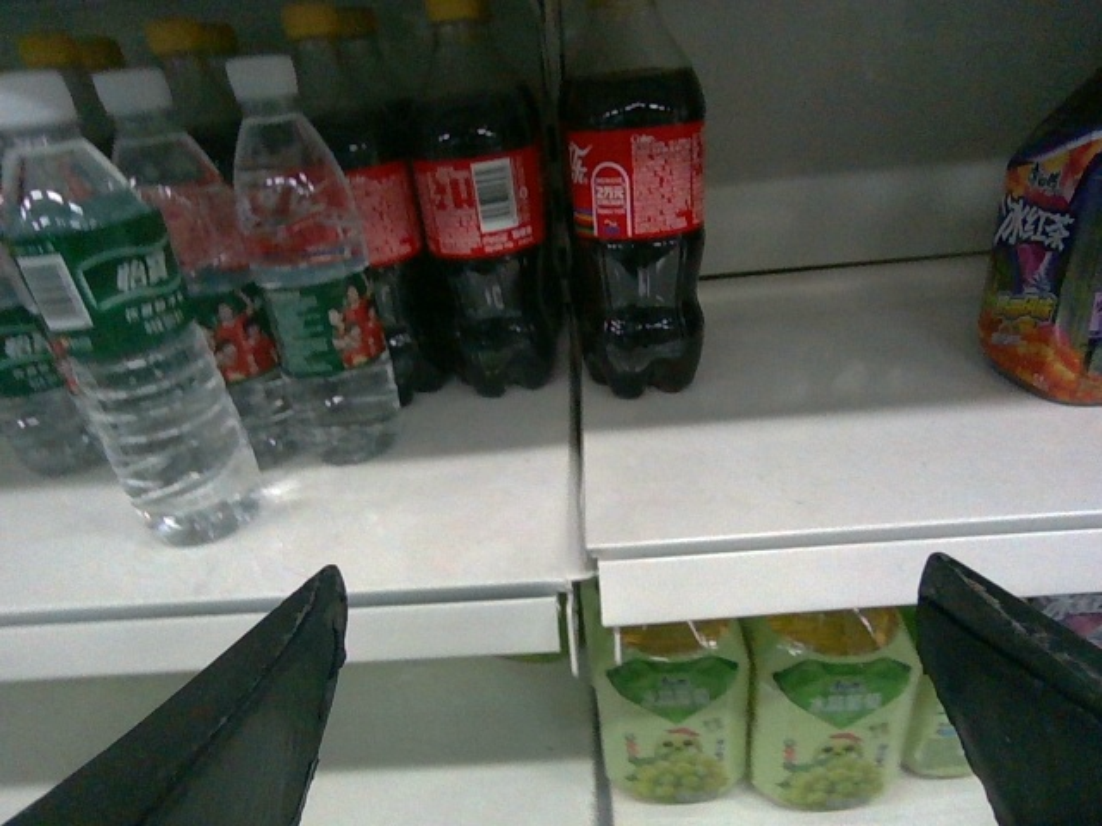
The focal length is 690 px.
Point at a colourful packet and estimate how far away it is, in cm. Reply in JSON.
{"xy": [1047, 277], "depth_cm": 36.7}
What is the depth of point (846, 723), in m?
0.404
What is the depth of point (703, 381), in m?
0.446
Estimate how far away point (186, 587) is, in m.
0.326
